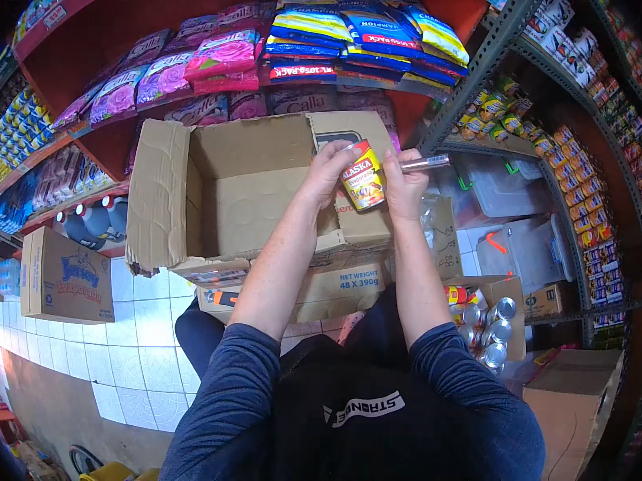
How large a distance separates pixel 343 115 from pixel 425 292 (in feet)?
1.300

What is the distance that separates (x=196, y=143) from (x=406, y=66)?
465mm

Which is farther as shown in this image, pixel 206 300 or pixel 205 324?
pixel 206 300

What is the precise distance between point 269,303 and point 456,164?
1034 millimetres

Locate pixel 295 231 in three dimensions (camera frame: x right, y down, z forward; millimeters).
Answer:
(-35, -12, 336)

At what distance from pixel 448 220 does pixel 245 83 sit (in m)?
0.880

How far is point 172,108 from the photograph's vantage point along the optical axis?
0.669m

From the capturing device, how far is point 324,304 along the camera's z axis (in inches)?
22.02

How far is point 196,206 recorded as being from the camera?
0.542m

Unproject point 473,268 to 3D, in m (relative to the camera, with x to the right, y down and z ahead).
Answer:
(0.777, 0.143, 1.072)

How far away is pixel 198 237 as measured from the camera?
0.535 meters

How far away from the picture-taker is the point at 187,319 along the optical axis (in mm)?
465

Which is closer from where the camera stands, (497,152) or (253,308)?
(253,308)

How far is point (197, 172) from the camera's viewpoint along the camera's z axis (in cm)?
55.8

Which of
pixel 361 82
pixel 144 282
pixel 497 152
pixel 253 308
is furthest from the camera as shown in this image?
pixel 144 282

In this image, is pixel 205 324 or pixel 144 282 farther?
pixel 144 282

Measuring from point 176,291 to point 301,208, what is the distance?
811 millimetres

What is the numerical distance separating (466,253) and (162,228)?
1.252 meters

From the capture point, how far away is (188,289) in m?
0.905

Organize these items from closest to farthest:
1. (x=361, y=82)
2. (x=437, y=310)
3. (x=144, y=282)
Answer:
(x=437, y=310)
(x=361, y=82)
(x=144, y=282)

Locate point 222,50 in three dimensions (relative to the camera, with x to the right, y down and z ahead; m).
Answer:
(-0.159, -0.304, 0.281)

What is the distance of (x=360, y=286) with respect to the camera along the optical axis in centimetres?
58.0

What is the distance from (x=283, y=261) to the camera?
31.5 cm
